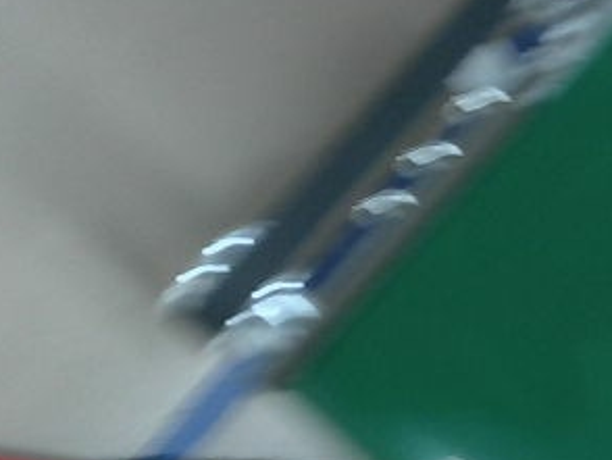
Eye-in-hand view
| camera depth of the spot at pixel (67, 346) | 10.5 inches |
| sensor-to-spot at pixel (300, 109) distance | 10.4 inches |
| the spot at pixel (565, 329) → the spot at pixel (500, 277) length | 0.7 inches |
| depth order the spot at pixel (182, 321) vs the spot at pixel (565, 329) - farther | the spot at pixel (182, 321) |
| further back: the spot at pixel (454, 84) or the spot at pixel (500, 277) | the spot at pixel (454, 84) |
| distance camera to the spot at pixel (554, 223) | 8.3 inches |
